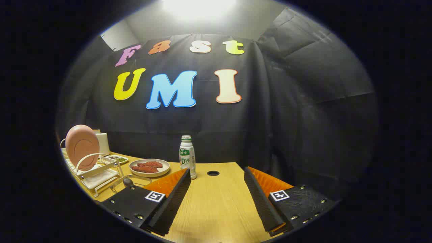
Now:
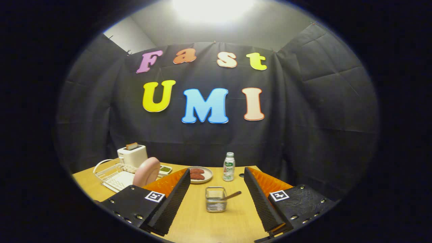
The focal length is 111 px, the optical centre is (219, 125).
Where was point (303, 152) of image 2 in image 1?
[298, 139]
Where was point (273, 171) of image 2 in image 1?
[263, 168]
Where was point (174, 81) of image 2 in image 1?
[144, 69]
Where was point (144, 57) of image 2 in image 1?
[124, 52]
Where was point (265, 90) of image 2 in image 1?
[242, 72]
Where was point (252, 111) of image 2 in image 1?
[226, 92]
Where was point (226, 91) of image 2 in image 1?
[195, 73]
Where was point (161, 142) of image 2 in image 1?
[126, 133]
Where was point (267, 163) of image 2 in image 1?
[252, 159]
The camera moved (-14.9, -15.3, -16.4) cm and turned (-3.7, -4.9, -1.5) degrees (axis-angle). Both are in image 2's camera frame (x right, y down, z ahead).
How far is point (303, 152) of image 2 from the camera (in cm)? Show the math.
Same point in image 1: (298, 139)
Lens distortion: too large to triangulate
Depth by eye ≈ 61.3 cm
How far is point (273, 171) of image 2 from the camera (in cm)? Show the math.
Same point in image 1: (263, 168)
Lens distortion: too large to triangulate
Depth by eye ≈ 83.4 cm
